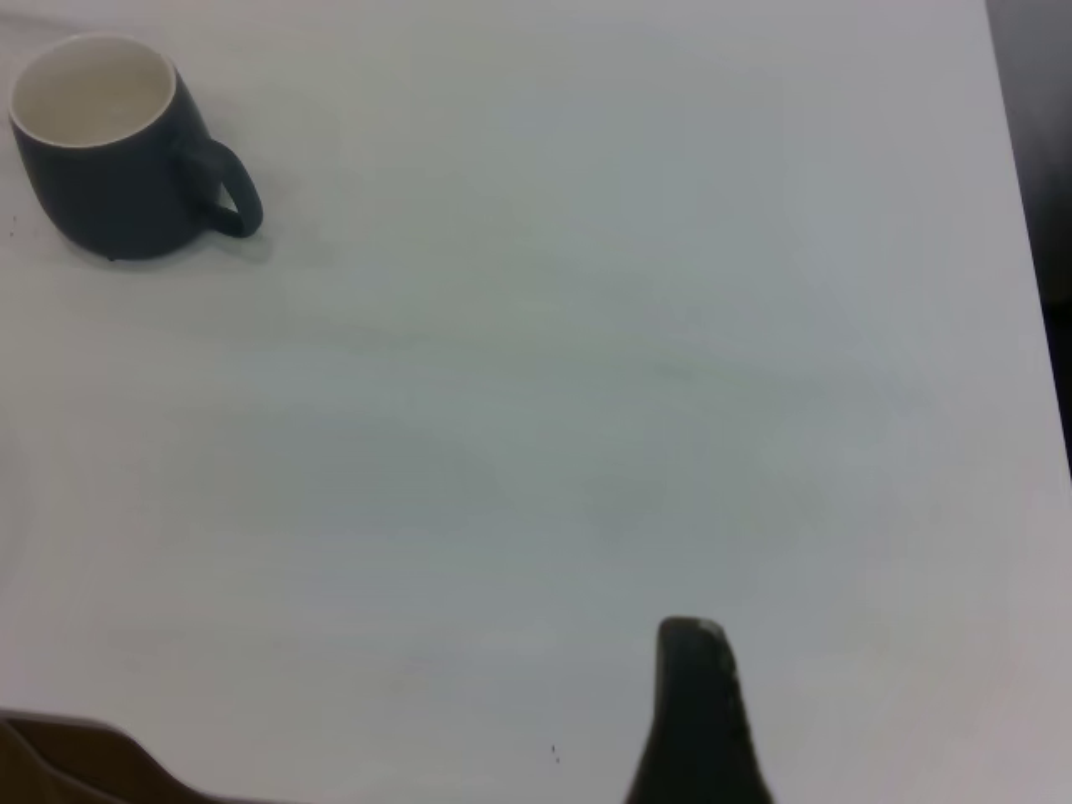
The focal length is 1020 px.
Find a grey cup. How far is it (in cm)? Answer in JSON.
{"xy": [108, 148], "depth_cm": 48.6}
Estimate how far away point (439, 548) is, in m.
0.491
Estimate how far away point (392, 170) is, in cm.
60.4
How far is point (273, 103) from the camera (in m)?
0.626
